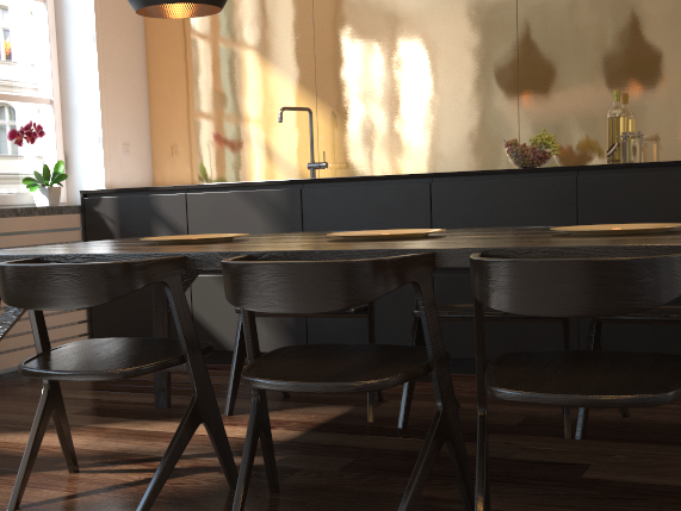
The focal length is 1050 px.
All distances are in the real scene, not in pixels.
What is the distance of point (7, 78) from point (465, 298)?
47923mm

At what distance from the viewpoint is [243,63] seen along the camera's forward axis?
19.0 feet

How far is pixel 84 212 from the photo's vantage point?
17.8ft

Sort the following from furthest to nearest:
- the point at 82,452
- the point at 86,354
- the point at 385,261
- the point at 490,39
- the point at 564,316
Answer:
the point at 490,39, the point at 82,452, the point at 86,354, the point at 385,261, the point at 564,316

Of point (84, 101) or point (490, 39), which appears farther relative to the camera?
point (84, 101)

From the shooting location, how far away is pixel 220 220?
5.09m

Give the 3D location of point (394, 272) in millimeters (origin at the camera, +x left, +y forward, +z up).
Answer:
(-118, 2349, -38)

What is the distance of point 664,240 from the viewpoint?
2444 millimetres

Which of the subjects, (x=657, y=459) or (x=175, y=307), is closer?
(x=175, y=307)

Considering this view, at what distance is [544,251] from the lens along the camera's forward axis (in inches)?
93.6

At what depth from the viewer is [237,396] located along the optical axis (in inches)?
170

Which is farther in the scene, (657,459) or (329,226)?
(329,226)

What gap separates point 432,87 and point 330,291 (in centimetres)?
322

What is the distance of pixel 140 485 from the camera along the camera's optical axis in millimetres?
2988

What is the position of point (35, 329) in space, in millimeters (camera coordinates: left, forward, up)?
(867, 2948, -209)

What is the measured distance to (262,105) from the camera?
18.9 ft

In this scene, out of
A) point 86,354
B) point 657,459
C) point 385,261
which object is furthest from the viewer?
point 657,459

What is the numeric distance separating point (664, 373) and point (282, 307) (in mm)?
841

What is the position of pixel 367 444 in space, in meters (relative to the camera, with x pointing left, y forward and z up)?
(-0.09, 3.40, -0.62)

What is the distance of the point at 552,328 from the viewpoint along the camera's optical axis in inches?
176

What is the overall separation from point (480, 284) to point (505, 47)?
3212 mm

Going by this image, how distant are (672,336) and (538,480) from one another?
159 cm

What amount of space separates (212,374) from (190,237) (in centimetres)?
146
